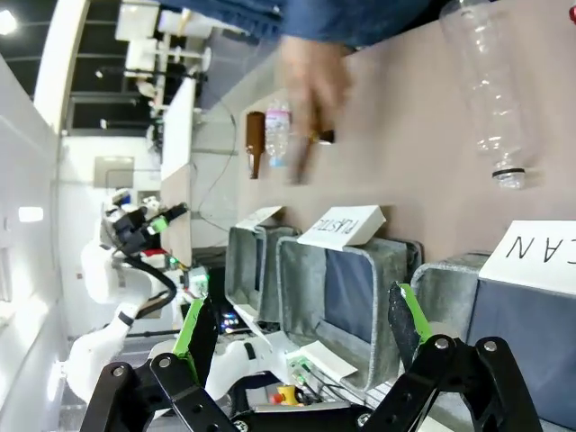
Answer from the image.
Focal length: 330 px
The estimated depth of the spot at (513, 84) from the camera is 31.1 centimetres.
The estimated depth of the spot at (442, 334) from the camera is 10.4 centimetres.
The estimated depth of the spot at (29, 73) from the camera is 339.6 centimetres.
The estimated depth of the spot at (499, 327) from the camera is 33.7 centimetres.
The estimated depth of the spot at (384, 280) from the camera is 41.6 centimetres.
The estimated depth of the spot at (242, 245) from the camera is 96.6 centimetres.
